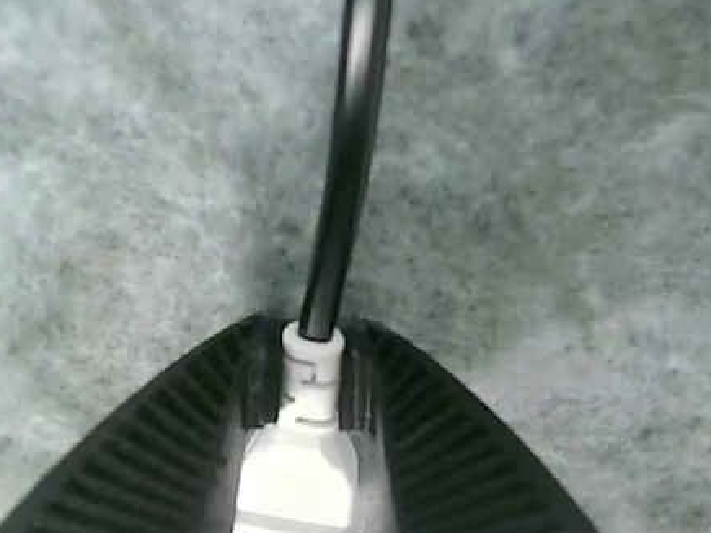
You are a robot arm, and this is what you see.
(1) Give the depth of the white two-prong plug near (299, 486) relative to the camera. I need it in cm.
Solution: 12.9 cm
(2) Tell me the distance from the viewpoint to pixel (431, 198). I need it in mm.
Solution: 112 mm
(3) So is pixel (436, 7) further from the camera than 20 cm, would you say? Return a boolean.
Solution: false
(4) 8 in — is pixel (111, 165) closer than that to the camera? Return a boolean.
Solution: true
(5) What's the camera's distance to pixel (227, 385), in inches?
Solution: 4.3 in
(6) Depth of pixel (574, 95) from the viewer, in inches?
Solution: 4.1 in
